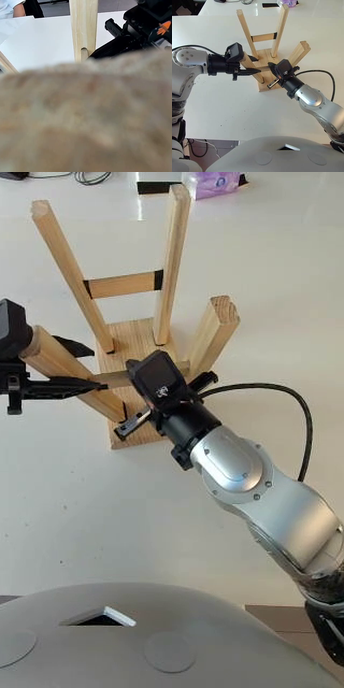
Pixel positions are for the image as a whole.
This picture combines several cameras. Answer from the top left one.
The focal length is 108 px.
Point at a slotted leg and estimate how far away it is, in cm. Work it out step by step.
Pixel: (84, 28)
Endpoints: (72, 30), (96, 30)
Span in the image = 96 - 72 = 24 px
Physical span ≈ 3.1 cm
Distance from the camera = focal length * physical span / span in the image = 108 * 3.1 / 24 = 14.0 cm
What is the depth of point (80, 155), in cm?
5.1
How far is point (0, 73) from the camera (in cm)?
17.3
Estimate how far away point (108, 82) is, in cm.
8.0
